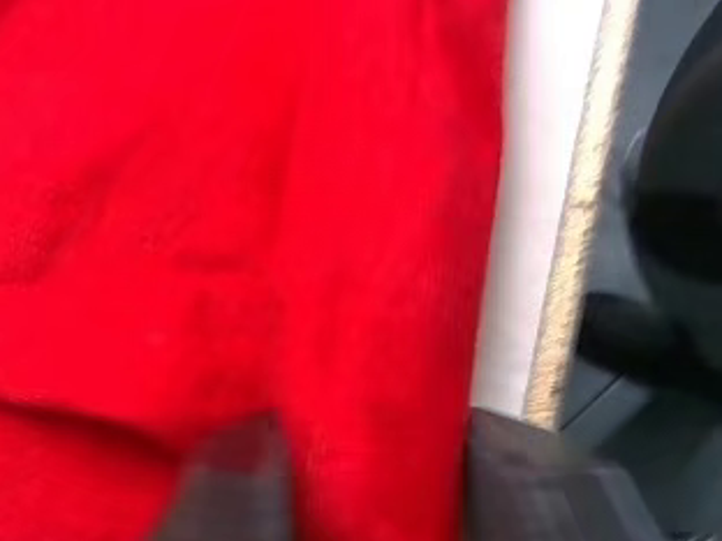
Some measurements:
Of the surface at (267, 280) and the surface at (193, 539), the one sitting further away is the surface at (267, 280).
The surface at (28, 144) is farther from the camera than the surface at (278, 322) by 2 cm.
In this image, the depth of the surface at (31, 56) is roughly 13 cm.
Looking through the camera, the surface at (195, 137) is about 12 cm away.
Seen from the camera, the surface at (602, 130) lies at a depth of 12 cm.
